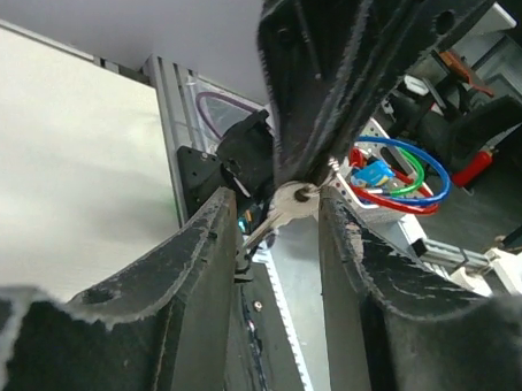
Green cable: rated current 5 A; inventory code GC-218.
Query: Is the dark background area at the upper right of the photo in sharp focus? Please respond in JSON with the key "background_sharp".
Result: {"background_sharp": false}
Query: How far would the fingers have to move in a straight line to touch the point at [290, 202]? (in m) Round it.
Result: 0.02m
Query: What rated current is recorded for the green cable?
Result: The recorded rated current of the green cable is 5 A.
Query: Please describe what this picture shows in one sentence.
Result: The picture shows dark gripper fingers holding a small metallic item beside a pale flat surface, with coloured cables and assorted equipment in the background.
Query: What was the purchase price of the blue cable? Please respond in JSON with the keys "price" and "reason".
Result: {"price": null, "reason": "The price of the cable cannot be determined from a photo."}
